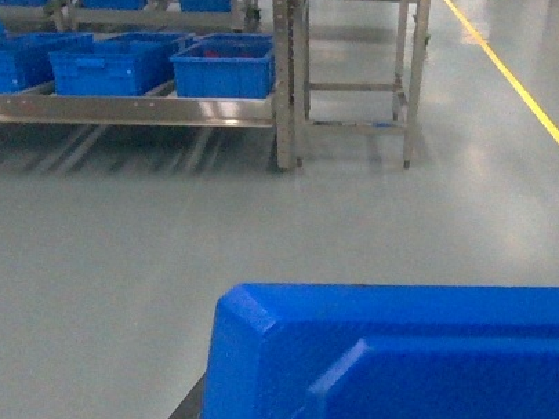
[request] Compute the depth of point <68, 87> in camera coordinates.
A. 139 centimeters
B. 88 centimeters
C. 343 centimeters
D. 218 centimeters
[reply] D.
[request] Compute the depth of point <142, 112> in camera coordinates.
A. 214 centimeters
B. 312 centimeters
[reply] A.
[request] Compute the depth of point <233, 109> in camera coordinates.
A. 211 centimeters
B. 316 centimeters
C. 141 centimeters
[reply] A.
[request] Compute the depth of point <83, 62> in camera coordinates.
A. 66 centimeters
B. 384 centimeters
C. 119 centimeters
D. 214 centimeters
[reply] D.
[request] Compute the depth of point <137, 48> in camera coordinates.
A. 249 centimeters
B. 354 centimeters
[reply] A.
